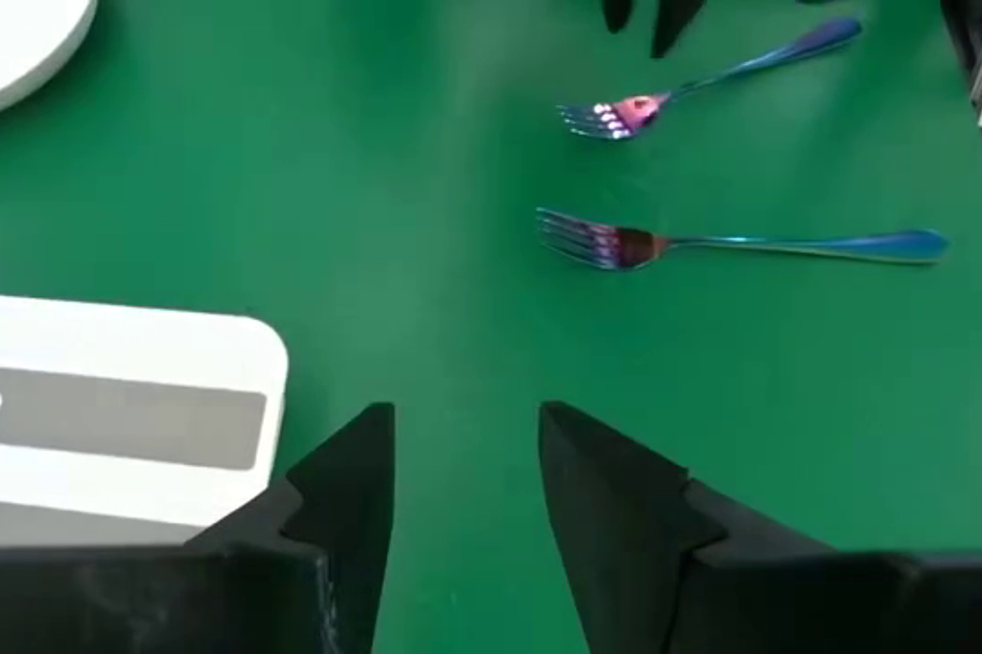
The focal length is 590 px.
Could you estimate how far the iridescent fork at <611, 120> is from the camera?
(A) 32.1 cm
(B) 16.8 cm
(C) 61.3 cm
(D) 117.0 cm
A
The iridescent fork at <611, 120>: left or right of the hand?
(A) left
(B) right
B
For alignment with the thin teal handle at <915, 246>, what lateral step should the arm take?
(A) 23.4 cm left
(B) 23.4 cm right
B
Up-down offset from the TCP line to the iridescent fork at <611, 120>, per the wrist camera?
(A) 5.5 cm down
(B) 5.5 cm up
B
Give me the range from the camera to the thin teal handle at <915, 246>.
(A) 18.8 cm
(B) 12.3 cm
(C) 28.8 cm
C
